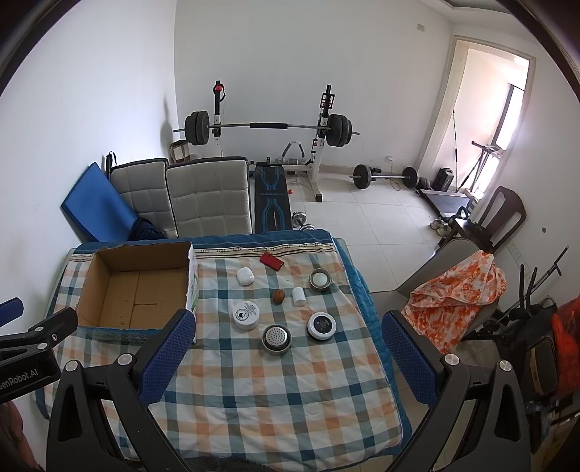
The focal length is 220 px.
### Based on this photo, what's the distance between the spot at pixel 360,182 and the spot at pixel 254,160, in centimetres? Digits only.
118.1

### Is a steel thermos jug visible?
No

